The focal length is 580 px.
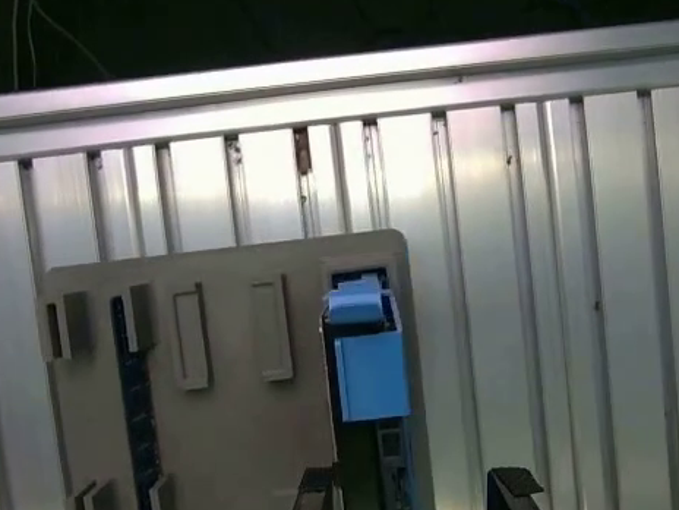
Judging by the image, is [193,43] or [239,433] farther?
[193,43]

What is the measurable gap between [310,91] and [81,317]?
181 mm

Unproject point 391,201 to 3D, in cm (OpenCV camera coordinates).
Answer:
(3.0, -3.0, 33.3)

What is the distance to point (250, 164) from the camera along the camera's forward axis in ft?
1.107

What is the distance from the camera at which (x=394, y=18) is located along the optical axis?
1.148 meters

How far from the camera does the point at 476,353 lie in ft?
1.093

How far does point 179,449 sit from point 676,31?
371mm

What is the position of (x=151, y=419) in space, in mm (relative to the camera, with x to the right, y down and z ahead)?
(-106, 93, 331)

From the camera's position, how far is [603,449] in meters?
0.331

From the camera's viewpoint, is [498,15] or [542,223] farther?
[498,15]

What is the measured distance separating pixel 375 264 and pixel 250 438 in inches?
4.94

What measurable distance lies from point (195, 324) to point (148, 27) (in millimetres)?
1028

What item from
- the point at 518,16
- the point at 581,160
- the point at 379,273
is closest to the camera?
the point at 379,273

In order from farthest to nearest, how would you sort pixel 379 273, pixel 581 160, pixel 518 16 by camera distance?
pixel 518 16 → pixel 581 160 → pixel 379 273

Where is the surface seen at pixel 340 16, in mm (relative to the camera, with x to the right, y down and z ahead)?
(3, -468, 1154)

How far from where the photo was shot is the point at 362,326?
0.177 metres

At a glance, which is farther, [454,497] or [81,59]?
[81,59]

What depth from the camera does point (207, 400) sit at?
0.333 meters

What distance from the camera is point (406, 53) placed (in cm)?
33.2

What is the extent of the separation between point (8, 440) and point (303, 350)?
18.5 cm

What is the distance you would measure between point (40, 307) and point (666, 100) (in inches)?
14.39

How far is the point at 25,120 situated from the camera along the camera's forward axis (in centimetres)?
34.4

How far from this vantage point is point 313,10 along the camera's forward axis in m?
1.157
